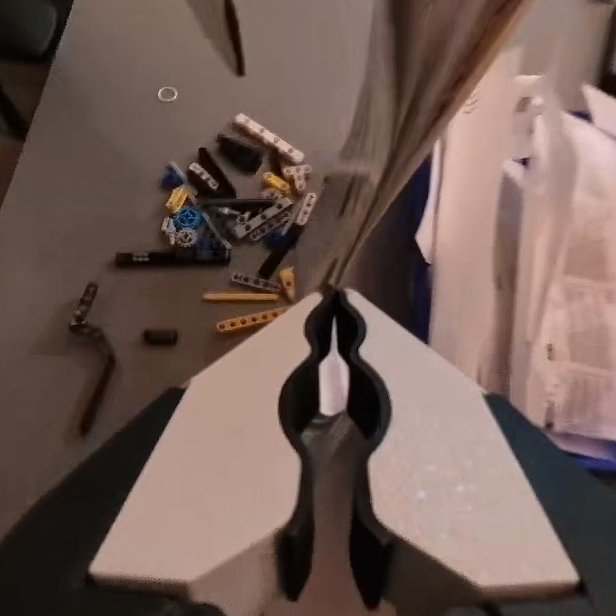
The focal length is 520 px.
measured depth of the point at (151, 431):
8.6 centimetres
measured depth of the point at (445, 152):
29.3 centimetres
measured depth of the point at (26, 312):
39.8 centimetres
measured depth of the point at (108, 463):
8.1 centimetres
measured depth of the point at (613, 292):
32.3 centimetres
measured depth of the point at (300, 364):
10.1 centimetres
